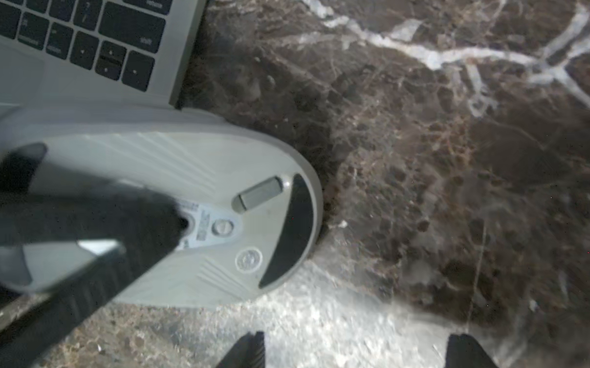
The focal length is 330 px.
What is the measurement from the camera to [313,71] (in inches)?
5.89

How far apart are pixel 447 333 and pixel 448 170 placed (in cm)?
6.2

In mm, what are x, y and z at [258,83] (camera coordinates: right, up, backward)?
(-16, 45, -161)

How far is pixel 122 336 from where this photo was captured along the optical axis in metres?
0.199

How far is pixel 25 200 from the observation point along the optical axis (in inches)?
3.61

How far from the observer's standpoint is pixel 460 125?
124 millimetres

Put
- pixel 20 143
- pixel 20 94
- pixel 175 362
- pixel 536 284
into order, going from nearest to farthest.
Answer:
pixel 20 143
pixel 536 284
pixel 175 362
pixel 20 94

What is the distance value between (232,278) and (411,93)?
0.099m

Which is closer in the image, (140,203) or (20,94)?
(140,203)

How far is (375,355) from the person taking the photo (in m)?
0.142

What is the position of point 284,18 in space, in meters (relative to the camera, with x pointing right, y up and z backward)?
(-0.004, 0.073, -0.154)

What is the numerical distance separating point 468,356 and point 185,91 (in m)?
0.164

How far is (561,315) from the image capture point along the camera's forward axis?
0.112 meters

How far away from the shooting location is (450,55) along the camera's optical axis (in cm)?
12.4

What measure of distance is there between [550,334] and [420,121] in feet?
0.298

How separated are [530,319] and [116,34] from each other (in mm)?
227

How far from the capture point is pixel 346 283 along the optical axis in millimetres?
146

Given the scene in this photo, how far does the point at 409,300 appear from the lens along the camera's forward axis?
135 mm

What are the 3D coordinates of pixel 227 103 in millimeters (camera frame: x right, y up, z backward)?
(-32, 37, -168)

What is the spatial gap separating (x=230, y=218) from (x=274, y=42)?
83 millimetres

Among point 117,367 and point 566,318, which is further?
point 117,367

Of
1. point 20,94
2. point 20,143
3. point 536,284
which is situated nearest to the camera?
point 20,143

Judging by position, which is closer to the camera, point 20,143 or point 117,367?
point 20,143
